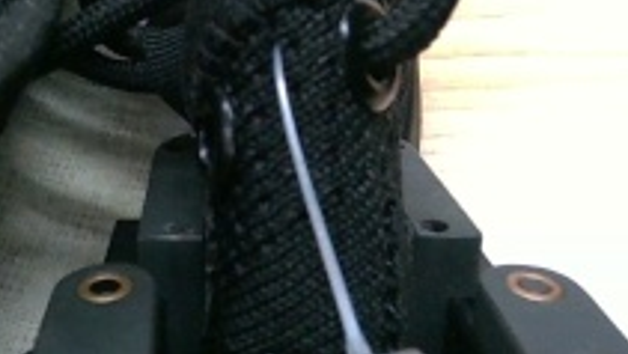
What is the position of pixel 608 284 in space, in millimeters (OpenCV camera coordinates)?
(60, 22, 145)

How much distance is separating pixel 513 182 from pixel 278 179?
0.319 ft

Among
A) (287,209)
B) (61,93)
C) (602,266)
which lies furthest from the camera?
(61,93)

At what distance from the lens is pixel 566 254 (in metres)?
0.148

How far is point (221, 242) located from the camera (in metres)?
0.075

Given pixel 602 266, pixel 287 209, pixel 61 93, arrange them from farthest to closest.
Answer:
pixel 61 93
pixel 602 266
pixel 287 209

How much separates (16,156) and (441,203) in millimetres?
124

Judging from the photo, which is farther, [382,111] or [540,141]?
[540,141]

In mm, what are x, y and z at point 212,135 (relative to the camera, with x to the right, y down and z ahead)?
(-12, -5, 76)

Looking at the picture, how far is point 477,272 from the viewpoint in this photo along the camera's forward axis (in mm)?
82

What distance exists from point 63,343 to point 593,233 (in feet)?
0.401

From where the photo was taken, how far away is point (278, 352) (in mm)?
73

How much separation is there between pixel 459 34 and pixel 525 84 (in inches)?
0.90

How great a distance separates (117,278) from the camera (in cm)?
7.3

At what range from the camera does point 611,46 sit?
174 mm

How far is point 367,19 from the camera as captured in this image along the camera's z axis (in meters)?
0.078

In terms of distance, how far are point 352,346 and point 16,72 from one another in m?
0.056

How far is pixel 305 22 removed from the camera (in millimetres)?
76

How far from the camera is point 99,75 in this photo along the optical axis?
0.335ft

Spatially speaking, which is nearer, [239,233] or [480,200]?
[239,233]

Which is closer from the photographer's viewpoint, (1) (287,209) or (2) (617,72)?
(1) (287,209)

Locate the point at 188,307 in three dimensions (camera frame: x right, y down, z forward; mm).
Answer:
(-15, 16, 77)
